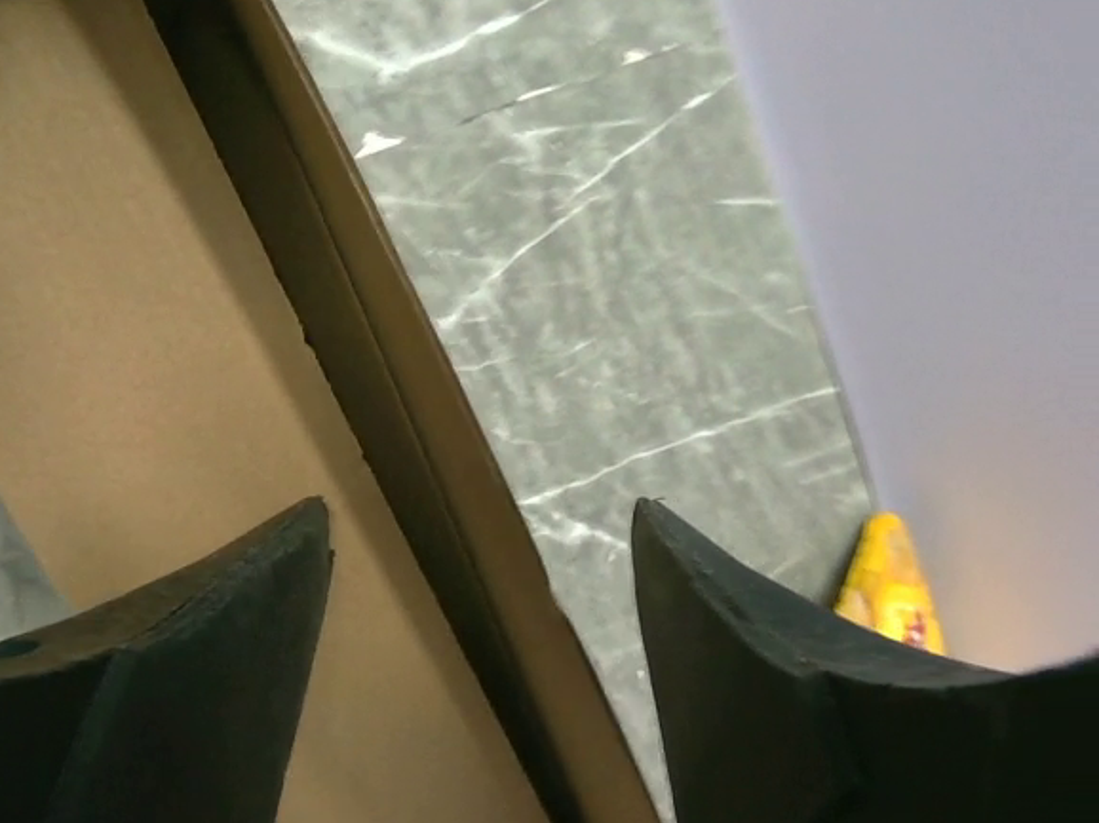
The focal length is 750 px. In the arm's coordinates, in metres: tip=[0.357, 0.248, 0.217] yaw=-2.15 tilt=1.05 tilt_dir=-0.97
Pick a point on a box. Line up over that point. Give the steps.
Box: at (151, 299)
Spot straight below the gripper: (232, 488)
Offset right in the picture ≈ -0.058 m
Offset up in the picture ≈ 0.041 m
Picture right, in the arm's axes = (cos(yaw), sin(yaw)) = (cos(-2.15), sin(-2.15)) = (-0.547, -0.837)
Picture up, in the arm's axes = (-sin(yaw), cos(yaw)) = (0.837, -0.547)
Move = offset right × picture right + offset up × picture up = -0.058 × (-0.547, -0.837) + 0.041 × (0.837, -0.547) = (0.066, 0.026) m
Goal = tip + move = (0.357, 0.248) + (0.066, 0.026) = (0.423, 0.274) m
Distance to move = √(0.066² + 0.026²) = 0.071 m
Lined up before the move (within 0.02 m)? 0.071 ≥ 0.02, so no
